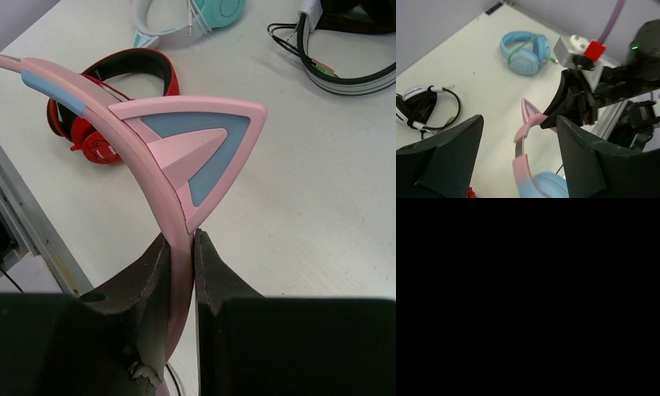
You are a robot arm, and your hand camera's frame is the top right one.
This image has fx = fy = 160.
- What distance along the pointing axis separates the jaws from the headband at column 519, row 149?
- 1.2 centimeters.
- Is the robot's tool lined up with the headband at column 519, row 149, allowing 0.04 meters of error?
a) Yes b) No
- b) No
